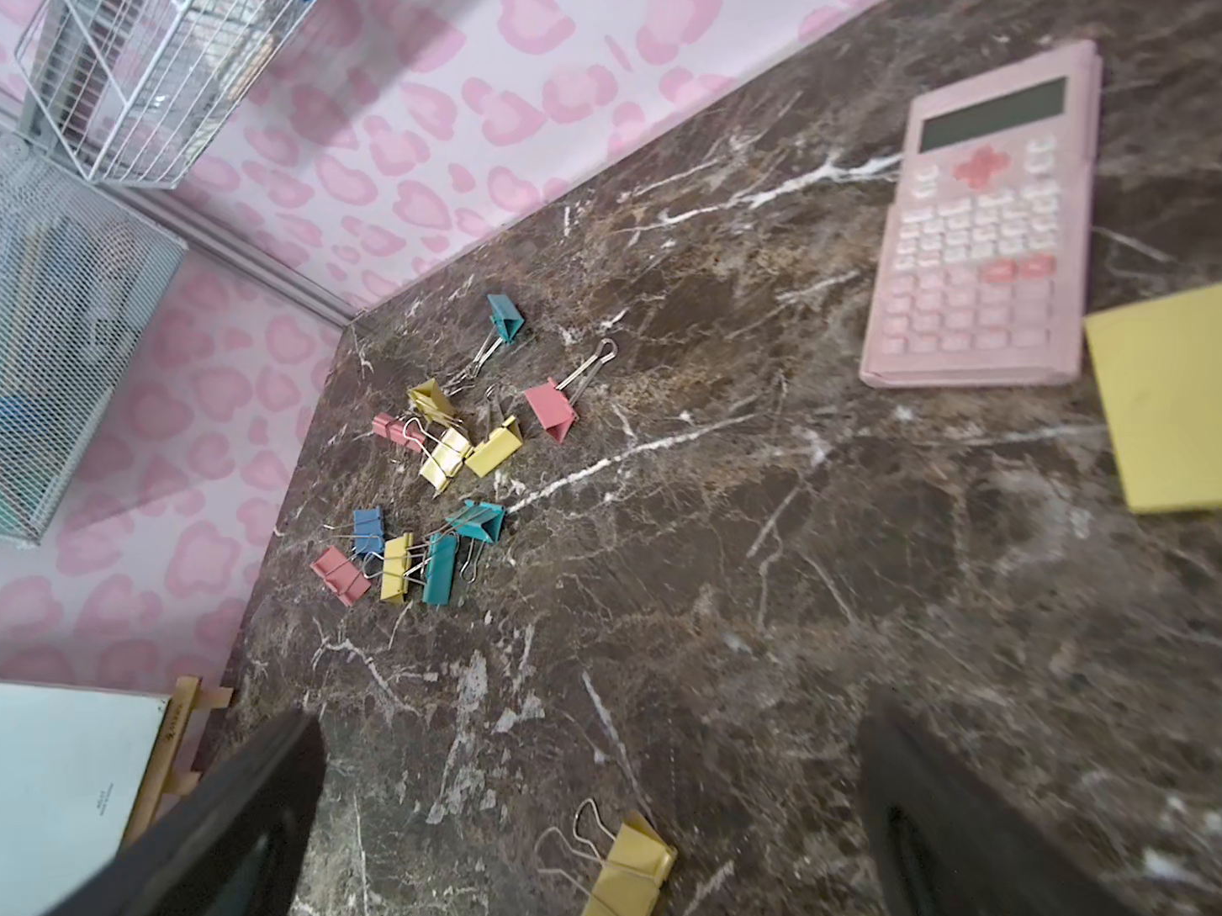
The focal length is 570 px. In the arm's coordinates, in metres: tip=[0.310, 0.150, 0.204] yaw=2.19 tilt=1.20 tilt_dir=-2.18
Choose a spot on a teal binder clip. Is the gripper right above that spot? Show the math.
Teal binder clip: pixel (477, 524)
Where the gripper would land: (914, 800)
Gap right in the picture ≈ -0.252 m
Gap up in the picture ≈ 0.174 m
Picture right, in the arm's axes = (cos(yaw), sin(yaw)) = (cos(2.19), sin(2.19)) = (-0.580, 0.814)
Picture up, in the arm's axes = (-sin(yaw), cos(yaw)) = (-0.814, -0.580)
Move = gap right × picture right + gap up × picture up = -0.252 × (-0.580, 0.814) + 0.174 × (-0.814, -0.580) = (0.005, -0.306) m
Goal = tip + move = (0.310, 0.150) + (0.005, -0.306) = (0.315, -0.156) m
Length of the move = √(0.005² + (-0.306)²) = 0.306 m
Lined up (within 0.02 m)? 0.306 ≥ 0.02, so no
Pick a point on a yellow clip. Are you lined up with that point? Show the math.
Yellow clip: pixel (393, 587)
Where the gripper would land: (914, 800)
Gap right in the picture ≈ -0.354 m
Gap up in the picture ≈ 0.151 m
Picture right, in the arm's axes = (cos(yaw), sin(yaw)) = (cos(2.19), sin(2.19)) = (-0.580, 0.814)
Picture up, in the arm's axes = (-sin(yaw), cos(yaw)) = (-0.814, -0.580)
Move = gap right × picture right + gap up × picture up = -0.354 × (-0.580, 0.814) + 0.151 × (-0.814, -0.580) = (0.082, -0.376) m
Goal = tip + move = (0.310, 0.150) + (0.082, -0.376) = (0.392, -0.226) m
Length of the move = √(0.082² + (-0.376)²) = 0.385 m
Lined up (within 0.02 m)? 0.385 ≥ 0.02, so no
